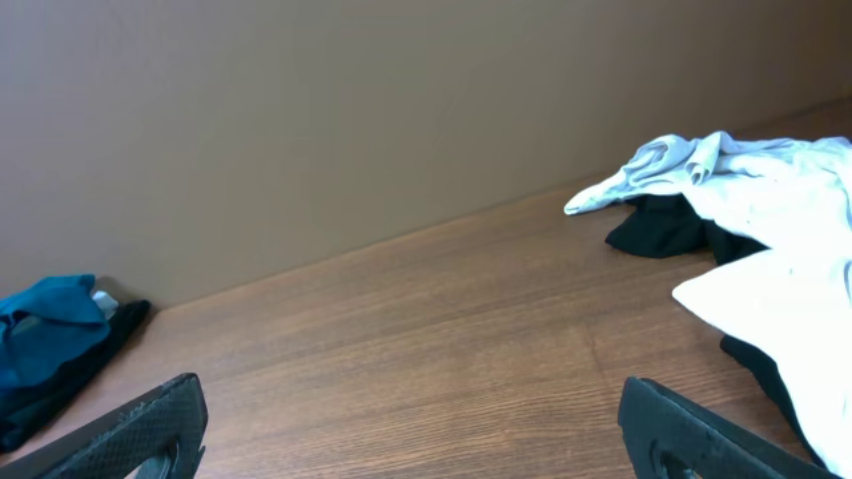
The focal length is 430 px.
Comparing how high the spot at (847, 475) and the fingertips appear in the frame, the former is lower.
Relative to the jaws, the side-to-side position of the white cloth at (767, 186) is 12 in to the right.
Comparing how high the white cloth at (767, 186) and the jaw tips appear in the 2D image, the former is higher.
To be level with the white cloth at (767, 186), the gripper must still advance 11 in.
